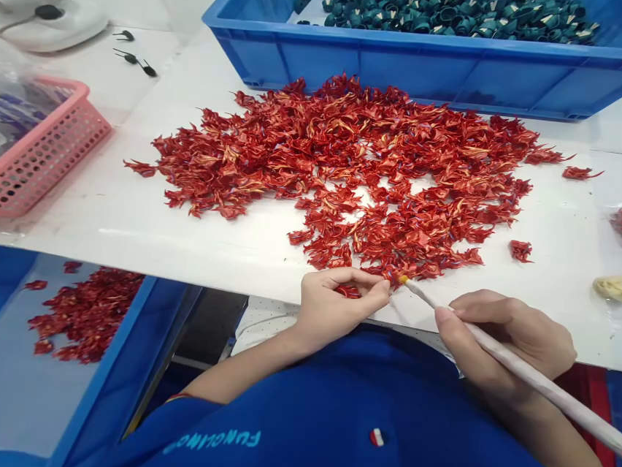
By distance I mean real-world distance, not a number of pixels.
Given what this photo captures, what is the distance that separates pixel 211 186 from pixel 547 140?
20.59 inches

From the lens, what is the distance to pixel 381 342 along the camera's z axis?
1.050 ft

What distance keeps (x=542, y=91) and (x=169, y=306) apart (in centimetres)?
81.3

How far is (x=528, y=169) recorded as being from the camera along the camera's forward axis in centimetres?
29.3

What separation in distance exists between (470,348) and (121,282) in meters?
0.659

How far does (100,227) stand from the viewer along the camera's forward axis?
1.303 ft

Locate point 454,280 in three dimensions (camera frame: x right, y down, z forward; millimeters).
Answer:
(179, 78, 267)

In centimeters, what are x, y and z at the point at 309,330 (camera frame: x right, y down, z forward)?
(0.1, 11.2, 20.9)

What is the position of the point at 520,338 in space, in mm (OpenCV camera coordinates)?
(124, 82, 124)

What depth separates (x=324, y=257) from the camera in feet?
0.951

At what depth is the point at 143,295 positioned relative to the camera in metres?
0.454

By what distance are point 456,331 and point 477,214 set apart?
20.9 centimetres

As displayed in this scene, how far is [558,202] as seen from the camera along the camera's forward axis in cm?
27.4

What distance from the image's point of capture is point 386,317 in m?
0.270

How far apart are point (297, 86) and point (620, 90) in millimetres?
464

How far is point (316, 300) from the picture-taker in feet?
0.691

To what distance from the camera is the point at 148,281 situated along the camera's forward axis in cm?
45.2
